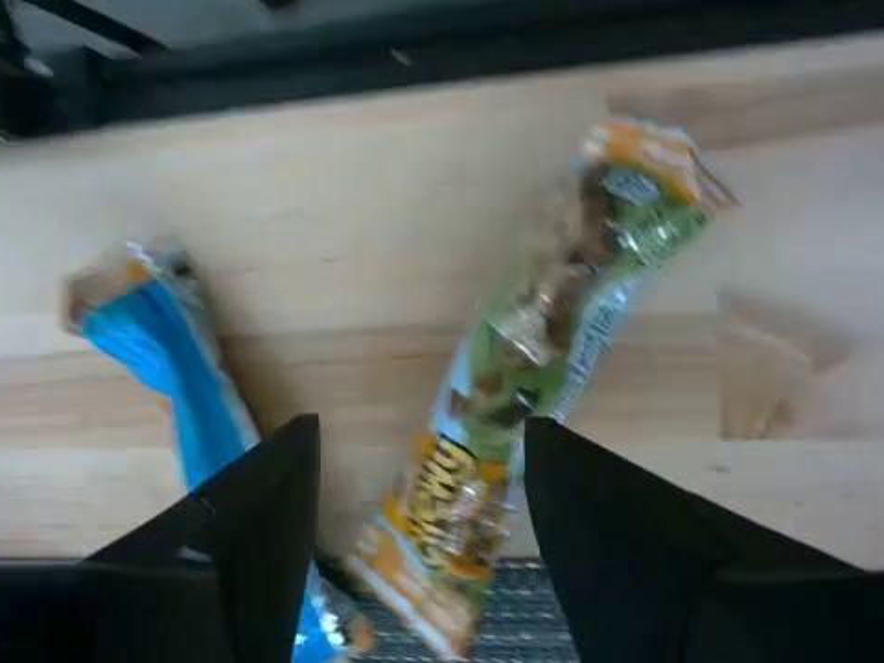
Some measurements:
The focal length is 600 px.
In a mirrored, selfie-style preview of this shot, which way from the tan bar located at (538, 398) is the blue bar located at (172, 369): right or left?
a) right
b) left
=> a) right
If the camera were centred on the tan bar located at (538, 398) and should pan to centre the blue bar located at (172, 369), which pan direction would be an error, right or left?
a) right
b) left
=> a) right
